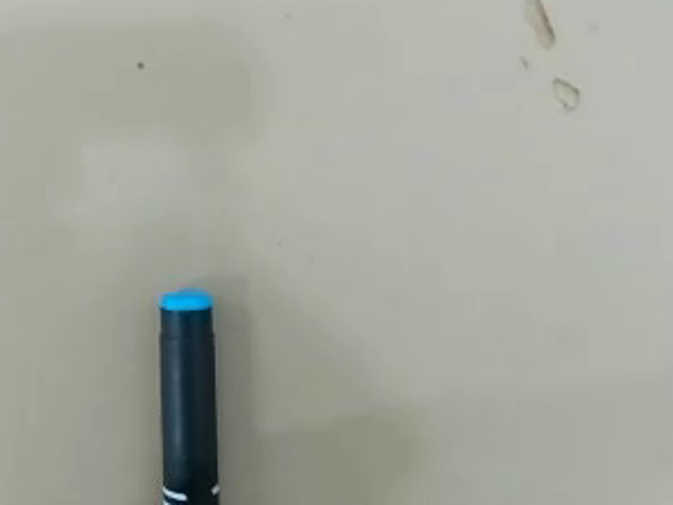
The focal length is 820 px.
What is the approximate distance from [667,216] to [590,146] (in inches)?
0.86

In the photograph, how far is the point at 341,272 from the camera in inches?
5.82

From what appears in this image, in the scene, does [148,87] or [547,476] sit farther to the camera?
[547,476]

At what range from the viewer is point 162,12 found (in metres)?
0.137

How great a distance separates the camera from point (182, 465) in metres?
0.141

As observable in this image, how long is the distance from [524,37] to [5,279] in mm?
104

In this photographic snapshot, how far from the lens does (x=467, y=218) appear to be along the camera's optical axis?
150 millimetres

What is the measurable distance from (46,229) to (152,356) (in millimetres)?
30

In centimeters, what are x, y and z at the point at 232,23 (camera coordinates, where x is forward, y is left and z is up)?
(13.9, 1.7, 4.0)

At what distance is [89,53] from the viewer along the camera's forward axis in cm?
13.7

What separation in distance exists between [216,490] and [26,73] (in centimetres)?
8.3

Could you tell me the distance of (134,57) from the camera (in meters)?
0.138

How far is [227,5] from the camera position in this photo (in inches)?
5.46

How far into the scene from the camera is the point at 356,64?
143 millimetres

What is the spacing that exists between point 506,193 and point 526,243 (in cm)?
1.0

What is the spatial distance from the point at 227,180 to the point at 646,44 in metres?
0.085

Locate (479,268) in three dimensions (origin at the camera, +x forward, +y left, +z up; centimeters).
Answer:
(15.1, -2.7, -0.3)

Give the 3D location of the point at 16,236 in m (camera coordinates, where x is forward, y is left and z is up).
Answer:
(0.139, 0.057, 0.004)

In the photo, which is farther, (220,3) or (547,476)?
(547,476)

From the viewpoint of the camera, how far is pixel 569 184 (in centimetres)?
15.1
